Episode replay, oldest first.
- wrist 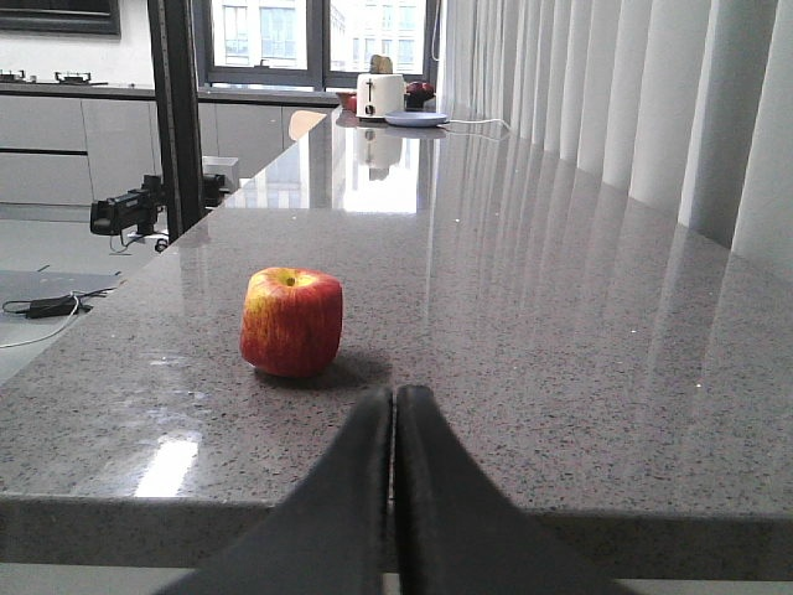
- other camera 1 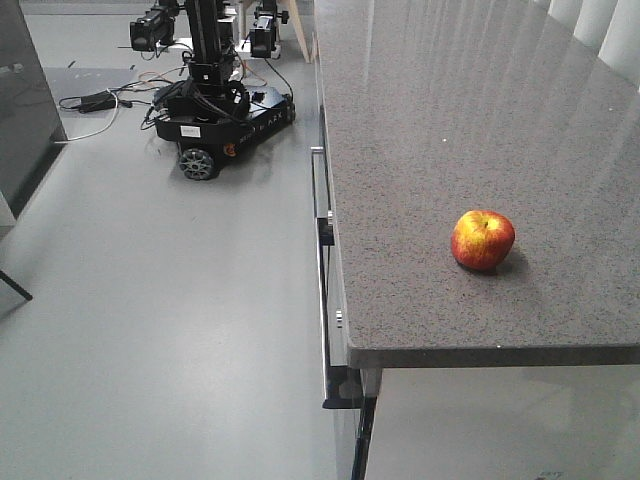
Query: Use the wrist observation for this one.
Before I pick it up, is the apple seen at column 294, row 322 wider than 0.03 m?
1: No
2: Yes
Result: 2: Yes
